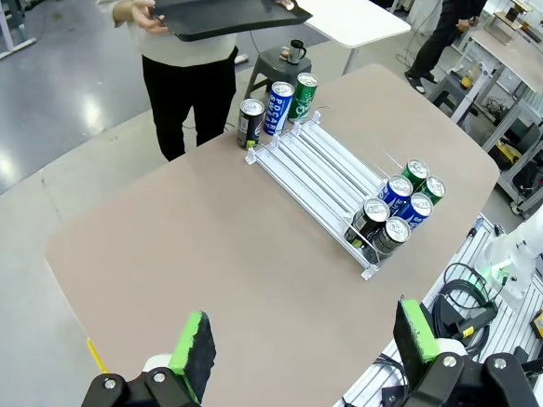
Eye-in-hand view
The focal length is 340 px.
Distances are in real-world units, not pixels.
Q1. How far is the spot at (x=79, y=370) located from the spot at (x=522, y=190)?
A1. ~302.5cm

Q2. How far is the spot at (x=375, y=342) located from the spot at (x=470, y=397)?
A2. ~57.2cm

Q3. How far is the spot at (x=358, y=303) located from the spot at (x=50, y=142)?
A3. ~197.1cm

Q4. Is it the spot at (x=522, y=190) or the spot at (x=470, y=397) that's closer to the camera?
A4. The spot at (x=470, y=397)

